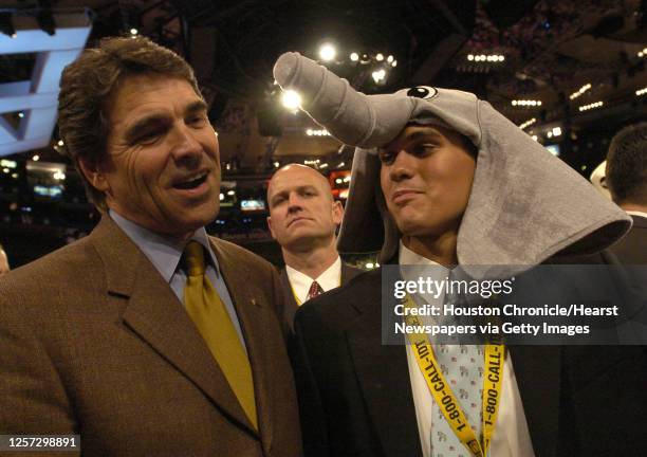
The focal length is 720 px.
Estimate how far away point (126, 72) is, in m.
0.94
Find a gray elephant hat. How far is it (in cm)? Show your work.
Pixel: (502, 177)
Edges: (274, 75), (613, 240)
Size in the image = sqrt((613 - 274)^2 + (240 - 75)^2) = 377 px
Real size ≈ 49.6 cm
Depth = focal length * real size / size in the image = 720 * 49.6 / 377 = 94.7 cm
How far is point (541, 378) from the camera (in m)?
0.92
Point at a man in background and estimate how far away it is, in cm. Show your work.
Pixel: (306, 234)
Edges: (291, 327), (297, 164)
Size in the image = sqrt((297 - 291)^2 + (327 - 164)^2) = 163 px
Real size ≈ 42.8 cm
Depth = focal length * real size / size in the image = 720 * 42.8 / 163 = 189.1 cm
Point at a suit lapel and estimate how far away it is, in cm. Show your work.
Pixel: (161, 317)
Edges: (95, 229), (252, 432)
Size in the image = sqrt((252 - 95)^2 + (432 - 229)^2) = 257 px
Real size ≈ 31.5 cm
Depth = focal length * real size / size in the image = 720 * 31.5 / 257 = 88.2 cm
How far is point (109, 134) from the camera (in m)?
0.93
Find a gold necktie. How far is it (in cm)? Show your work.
Pixel: (218, 328)
Edges: (186, 245), (256, 427)
Size in the image = sqrt((256 - 186)^2 + (427 - 245)^2) = 195 px
Real size ≈ 25.5 cm
Depth = focal length * real size / size in the image = 720 * 25.5 / 195 = 94.2 cm
